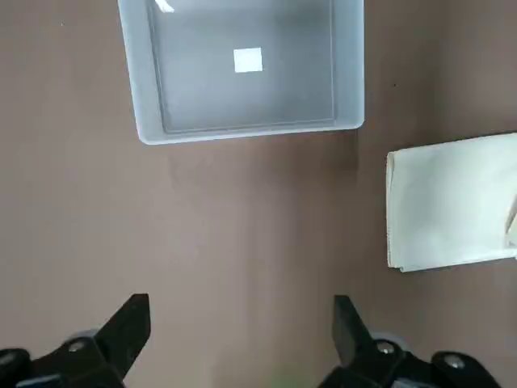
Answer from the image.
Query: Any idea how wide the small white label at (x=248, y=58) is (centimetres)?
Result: The width of the small white label at (x=248, y=58) is 4.4 centimetres.
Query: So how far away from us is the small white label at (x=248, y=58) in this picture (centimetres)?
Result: Looking through the camera, the small white label at (x=248, y=58) is about 52.0 centimetres away.
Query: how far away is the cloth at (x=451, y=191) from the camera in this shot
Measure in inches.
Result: From the viewpoint of this photo, the cloth at (x=451, y=191) is 22.4 inches away.
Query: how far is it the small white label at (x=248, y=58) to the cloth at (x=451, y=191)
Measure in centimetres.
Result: The small white label at (x=248, y=58) and the cloth at (x=451, y=191) are 43.3 centimetres apart.
